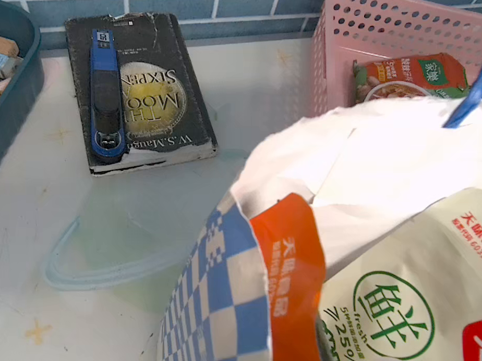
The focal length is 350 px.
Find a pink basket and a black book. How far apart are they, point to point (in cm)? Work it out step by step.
Pink basket: pixel (374, 23), depth ≈ 49.3 cm
Black book: pixel (169, 130), depth ≈ 40.6 cm
Offset across the image ≈ 32.6 cm
Depth offset = 49.3 - 40.6 = 8.7 cm
Total distance = √(offset across the image² + depth offset²) = √(32.6² + 8.7²) = 33.7 cm
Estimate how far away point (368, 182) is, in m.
0.157
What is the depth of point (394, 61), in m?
0.471
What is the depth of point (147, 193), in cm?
39.3
